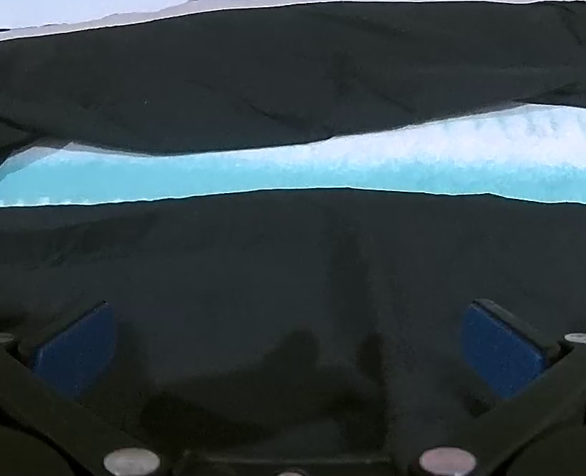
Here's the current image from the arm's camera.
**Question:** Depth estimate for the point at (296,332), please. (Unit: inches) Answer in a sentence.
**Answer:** Looking through the camera, the point at (296,332) is about 9.8in away.

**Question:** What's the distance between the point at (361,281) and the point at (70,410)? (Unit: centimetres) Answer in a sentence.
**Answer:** The actual distance between the point at (361,281) and the point at (70,410) is close to 20.2cm.

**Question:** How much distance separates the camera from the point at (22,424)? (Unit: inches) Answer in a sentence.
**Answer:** In this image, the depth of the point at (22,424) is roughly 2.7in.

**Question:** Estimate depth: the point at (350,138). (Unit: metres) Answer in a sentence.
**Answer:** In camera coordinates, the point at (350,138) has a depth of 0.324m.

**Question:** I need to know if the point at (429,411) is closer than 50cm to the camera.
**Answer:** yep

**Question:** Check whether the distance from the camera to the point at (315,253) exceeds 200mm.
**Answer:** yep

